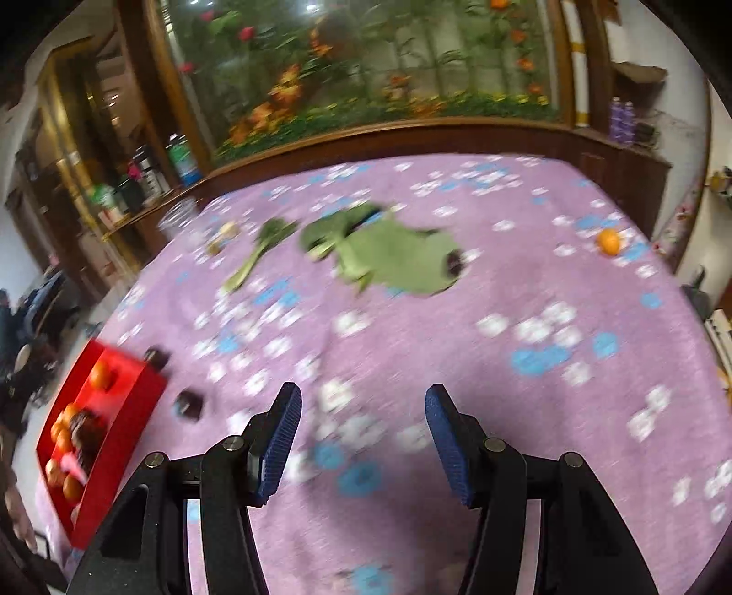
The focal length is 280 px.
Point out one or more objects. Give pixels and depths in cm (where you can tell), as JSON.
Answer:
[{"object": "lone orange", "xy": [608, 240]}, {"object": "tray", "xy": [151, 389], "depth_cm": 21.8}]

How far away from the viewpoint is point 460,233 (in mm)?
303

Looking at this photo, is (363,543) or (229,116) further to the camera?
(229,116)

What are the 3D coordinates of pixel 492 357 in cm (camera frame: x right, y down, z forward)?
(9.6, 3.1, 18.9)

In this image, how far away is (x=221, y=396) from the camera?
21.4 cm

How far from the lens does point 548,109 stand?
0.771 meters

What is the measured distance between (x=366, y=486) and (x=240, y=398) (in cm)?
12.4

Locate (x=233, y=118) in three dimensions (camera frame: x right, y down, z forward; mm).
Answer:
(-641, -983, 1038)

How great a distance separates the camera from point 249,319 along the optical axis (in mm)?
273

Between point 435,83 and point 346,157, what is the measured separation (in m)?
0.537

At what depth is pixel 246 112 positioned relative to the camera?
100.6 cm

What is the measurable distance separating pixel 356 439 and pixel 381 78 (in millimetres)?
1306

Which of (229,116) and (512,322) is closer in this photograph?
(512,322)

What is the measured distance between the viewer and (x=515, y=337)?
0.196m

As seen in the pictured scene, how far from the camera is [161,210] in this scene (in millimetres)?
1174

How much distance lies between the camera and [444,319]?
0.732 feet

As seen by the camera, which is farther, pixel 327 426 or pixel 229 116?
pixel 229 116

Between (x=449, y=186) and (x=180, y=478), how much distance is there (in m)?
0.455
